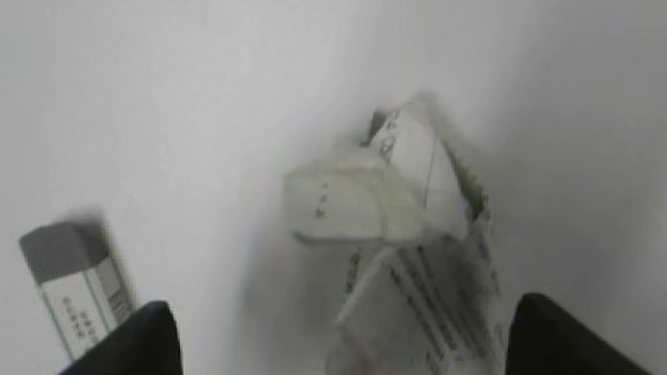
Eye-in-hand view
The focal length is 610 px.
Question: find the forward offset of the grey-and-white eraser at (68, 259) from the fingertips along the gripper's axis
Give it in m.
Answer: 0.032 meters forward.

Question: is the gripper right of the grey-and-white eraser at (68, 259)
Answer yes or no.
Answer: yes

